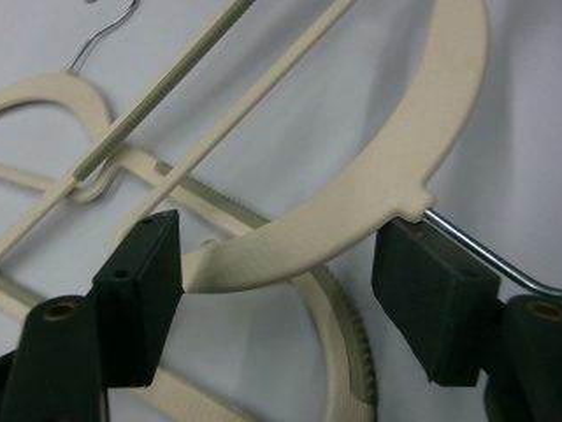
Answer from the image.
Input: From the camera, how far is pixel (215, 46)?
Output: That's 20 cm.
Input: Who is nearer to the camera, pixel (229, 81) or pixel (352, 196)?
Output: Pixel (352, 196) is in front.
Input: Is pixel (48, 199) in excess of 8 cm from the lens? (yes/no)
Output: Yes
Input: What is the distance between pixel (48, 199) and pixel (127, 36), measured point to point?
Output: roughly 11 cm
